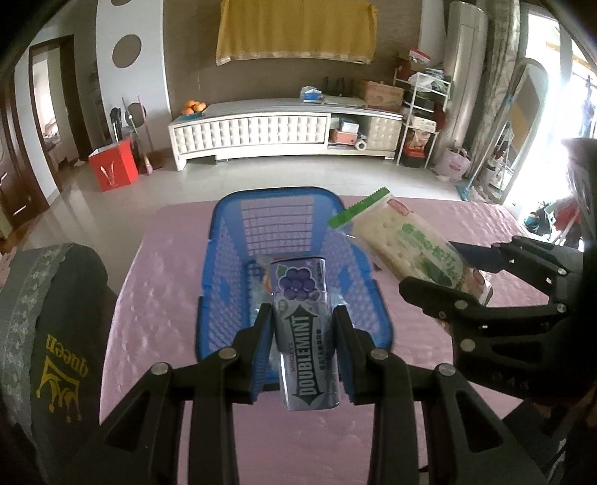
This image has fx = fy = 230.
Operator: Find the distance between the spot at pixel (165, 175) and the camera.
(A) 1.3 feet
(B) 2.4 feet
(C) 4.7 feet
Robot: (C)
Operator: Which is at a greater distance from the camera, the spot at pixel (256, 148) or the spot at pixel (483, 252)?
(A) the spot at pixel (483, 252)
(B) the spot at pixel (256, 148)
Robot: (B)
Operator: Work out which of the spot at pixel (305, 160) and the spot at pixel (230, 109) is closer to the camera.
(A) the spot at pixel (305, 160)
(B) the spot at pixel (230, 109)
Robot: (B)
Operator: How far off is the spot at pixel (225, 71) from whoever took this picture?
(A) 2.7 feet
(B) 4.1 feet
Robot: (B)
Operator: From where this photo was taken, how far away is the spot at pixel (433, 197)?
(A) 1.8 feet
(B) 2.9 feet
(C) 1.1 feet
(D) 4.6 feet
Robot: (D)
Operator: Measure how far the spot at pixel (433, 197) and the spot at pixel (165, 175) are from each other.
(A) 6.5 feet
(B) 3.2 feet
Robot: (A)
